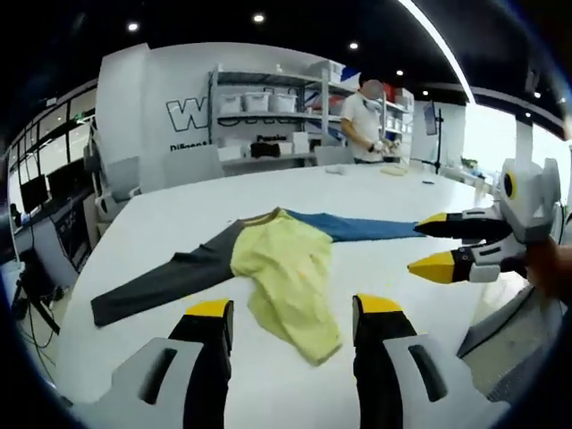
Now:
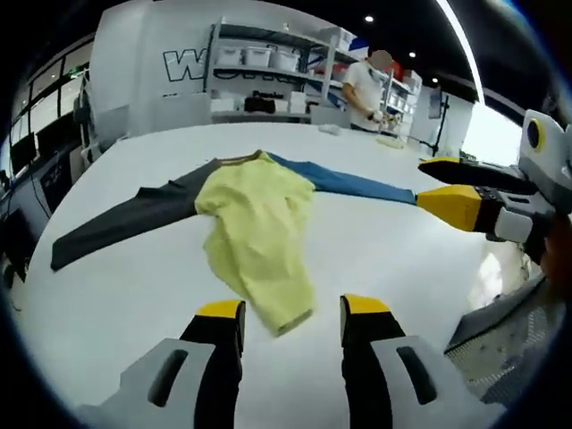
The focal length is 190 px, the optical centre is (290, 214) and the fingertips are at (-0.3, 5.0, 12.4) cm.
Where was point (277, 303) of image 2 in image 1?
[314, 343]
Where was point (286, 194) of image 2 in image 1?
[309, 251]
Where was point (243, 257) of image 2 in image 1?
[283, 311]
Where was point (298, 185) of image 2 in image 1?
[317, 240]
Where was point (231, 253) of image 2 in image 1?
[274, 309]
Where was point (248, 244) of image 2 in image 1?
[286, 301]
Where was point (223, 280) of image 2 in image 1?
[268, 330]
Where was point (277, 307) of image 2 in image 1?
[314, 346]
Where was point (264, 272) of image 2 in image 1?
[301, 320]
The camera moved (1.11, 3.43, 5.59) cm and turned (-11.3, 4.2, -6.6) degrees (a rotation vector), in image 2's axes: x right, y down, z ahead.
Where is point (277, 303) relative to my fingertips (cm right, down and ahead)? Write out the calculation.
Same point in image 1: (314, 343)
Lens distortion: too large to triangulate
Depth by eye: about 17.1 cm
Right of the camera: about -1.3 cm
Down from the camera: about 8.7 cm
Offset = (right, down, depth) - fingertips = (-1.3, 8.7, 17.1) - (-0.3, 5.0, 12.4) = (-1.0, 3.7, 4.7) cm
If I closed now, would that point be between the fingertips? no
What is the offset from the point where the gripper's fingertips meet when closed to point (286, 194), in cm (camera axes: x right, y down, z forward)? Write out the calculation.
Same point in image 1: (309, 251)
Lens distortion: small
Without the rotation = (309, 251) rotated by (11.3, -4.2, 6.6) degrees = (293, 214)
Parallax in y = 214 - 194 = 20 px
Pixels from centre = 214 - 214 = 0 px
Depth = (focal length * move down - pixels from centre * move ahead) / parallax = (190 * 3.43 - 0 * 5.59) / 20 = (651.7 - 0) / 20 = 651.7 / 20 = 32.6 cm
Right of the camera = (x - centre x) * depth / focal length = (286 - 290) * 32.6 / 190 = -0.7 cm
Down from the camera = (y - centre y) * depth / focal length = (194 - 214) * 32.6 / 190 = -3.4 cm
Offset = (right, down, depth) - fingertips = (-0.7, -3.4, 32.6) - (-0.3, 5.0, 12.4) = (-0.4, -8.4, 20.2) cm
If I closed now, would that point be between the fingertips? no
